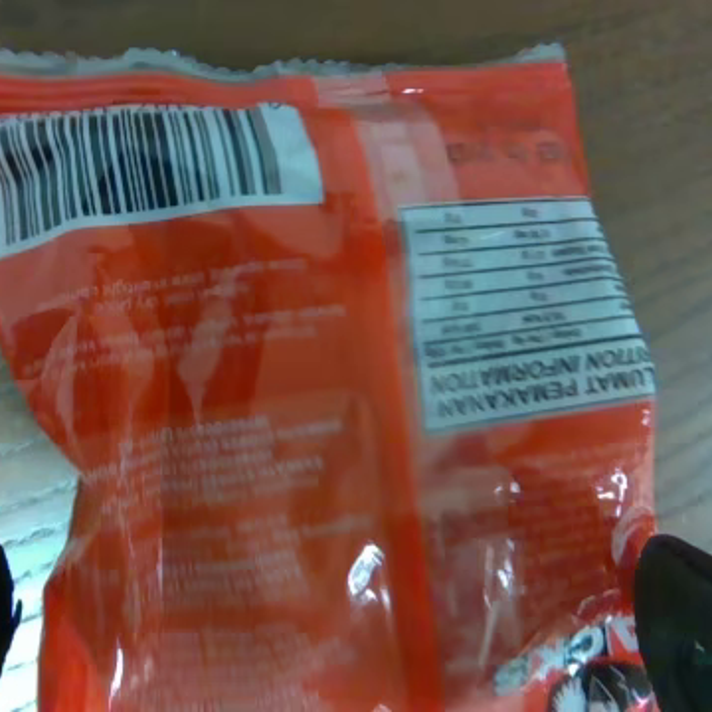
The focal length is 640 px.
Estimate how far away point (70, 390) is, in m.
0.083
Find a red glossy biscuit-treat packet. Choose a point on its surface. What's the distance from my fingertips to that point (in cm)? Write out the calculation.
Where the fingertips would meet: at (311, 589), depth ≈ 9.5 cm
Red glossy biscuit-treat packet: at (285, 258), depth ≈ 8.4 cm
Ahead = object depth - fingertip depth = 8.4 - 9.5 = -1.1 cm
Right of the fingertips ≈ -0.3 cm
Down from the fingertips ≈ -4.7 cm
Straight-line distance = √(ahead² + right² + down²) = √((-1.1)² + (-0.3)² + (-4.7)²) = 4.8 cm
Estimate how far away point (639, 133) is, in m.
0.123
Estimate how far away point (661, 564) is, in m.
0.088
